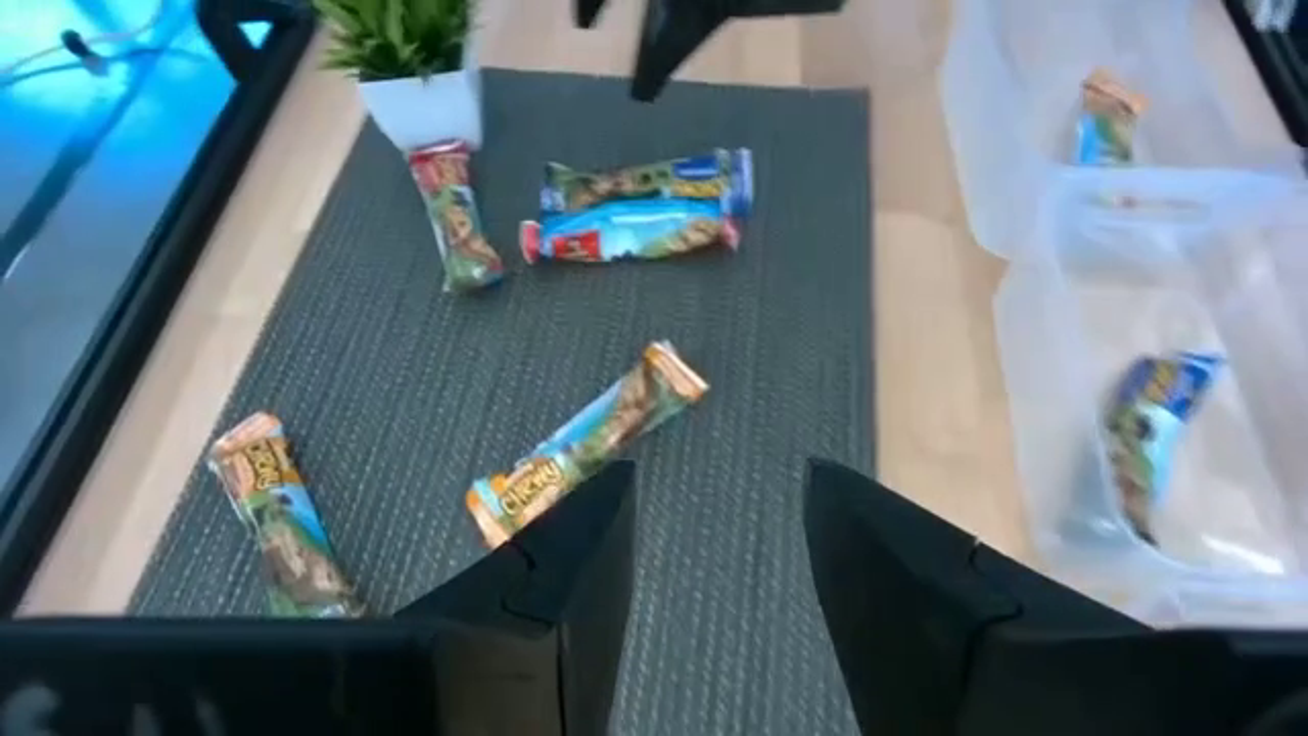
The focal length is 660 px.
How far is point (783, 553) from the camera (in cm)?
32.2
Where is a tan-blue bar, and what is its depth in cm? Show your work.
Pixel: (583, 442)
Edges: (474, 519), (685, 364)
Apparent span = sqrt((685 - 474)**2 + (519 - 364)**2) = 262 px
Actual span ~ 13.4 cm
Distance from the camera = focal length * actual span / apparent span = 660 * 13.4 / 262 = 33.8 cm
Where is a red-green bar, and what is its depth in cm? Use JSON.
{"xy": [460, 211], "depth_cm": 39.9}
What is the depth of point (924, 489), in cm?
33.5
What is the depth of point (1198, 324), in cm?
37.4
